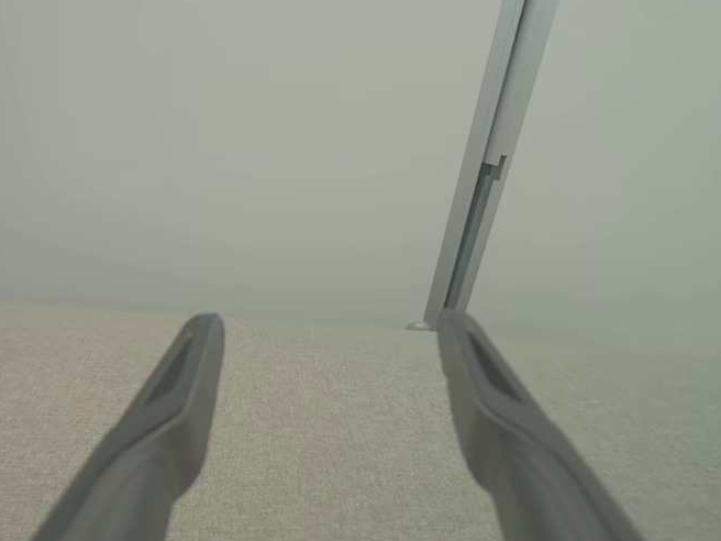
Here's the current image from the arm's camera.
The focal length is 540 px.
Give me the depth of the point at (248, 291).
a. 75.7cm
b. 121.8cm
a. 75.7cm

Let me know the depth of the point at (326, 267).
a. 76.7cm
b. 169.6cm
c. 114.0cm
a. 76.7cm

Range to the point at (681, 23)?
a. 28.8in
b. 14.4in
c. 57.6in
a. 28.8in

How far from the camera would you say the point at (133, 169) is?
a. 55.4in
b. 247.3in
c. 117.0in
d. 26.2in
d. 26.2in

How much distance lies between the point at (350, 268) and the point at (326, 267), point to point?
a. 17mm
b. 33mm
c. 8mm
b. 33mm

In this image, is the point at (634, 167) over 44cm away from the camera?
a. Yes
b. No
a. Yes

